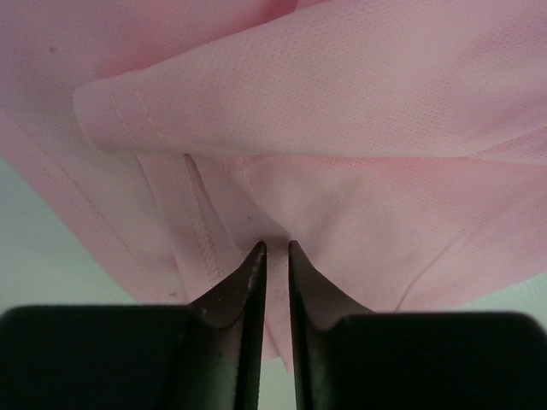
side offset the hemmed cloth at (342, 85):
right 2.1 centimetres
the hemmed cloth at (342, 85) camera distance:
10.1 centimetres
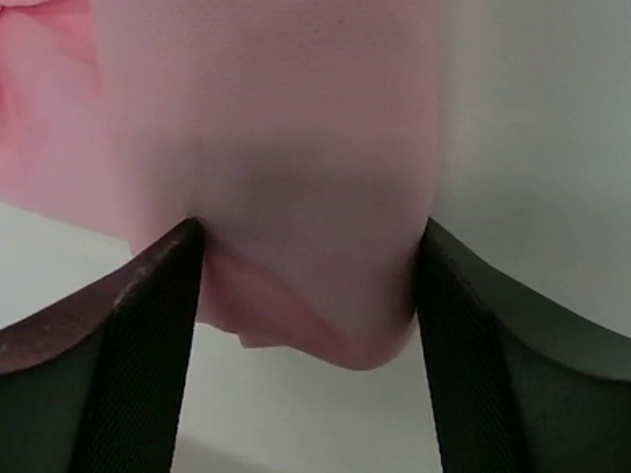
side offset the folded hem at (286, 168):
left 0.3 centimetres
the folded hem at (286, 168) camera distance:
13.2 centimetres
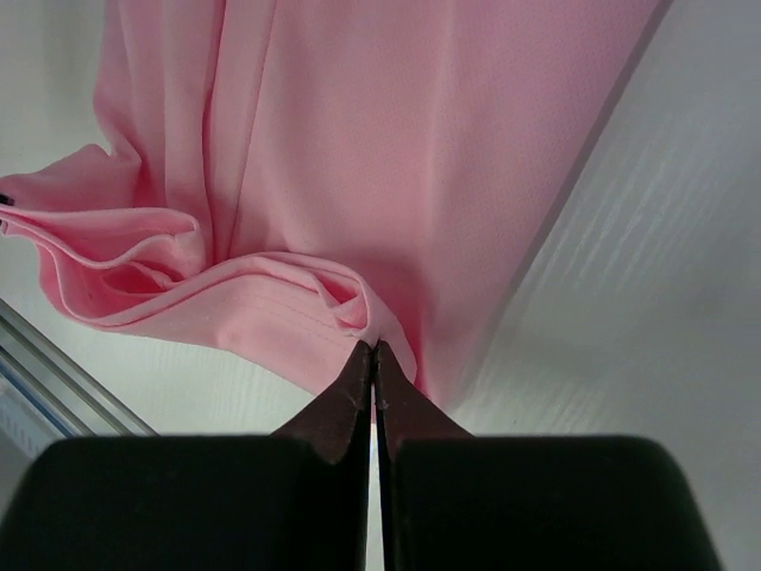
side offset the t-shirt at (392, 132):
right 0.7 centimetres
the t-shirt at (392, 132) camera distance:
15.9 centimetres
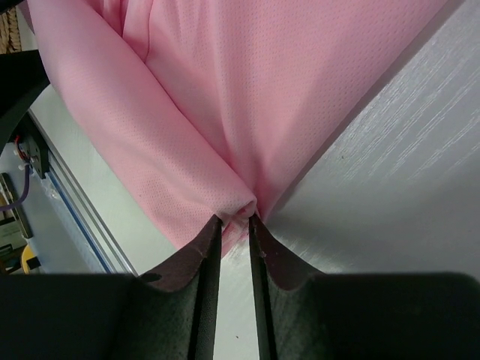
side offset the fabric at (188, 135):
left 2.4 centimetres
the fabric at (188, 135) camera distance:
15.2 centimetres
